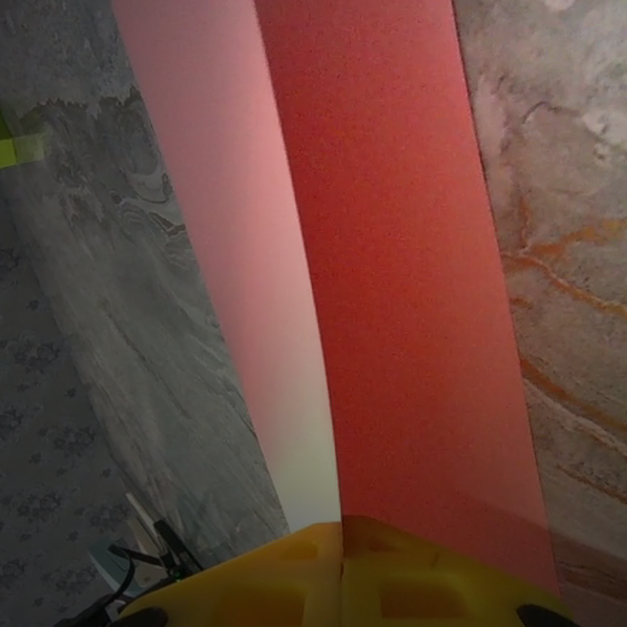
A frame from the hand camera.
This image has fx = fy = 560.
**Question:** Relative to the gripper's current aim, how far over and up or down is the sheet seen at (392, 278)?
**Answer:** 0.3 in right and 1.7 in up.

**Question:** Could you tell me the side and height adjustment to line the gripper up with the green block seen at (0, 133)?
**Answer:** 9.2 in left and 1.4 in up.

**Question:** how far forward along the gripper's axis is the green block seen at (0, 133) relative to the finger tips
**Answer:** 13.3 in.

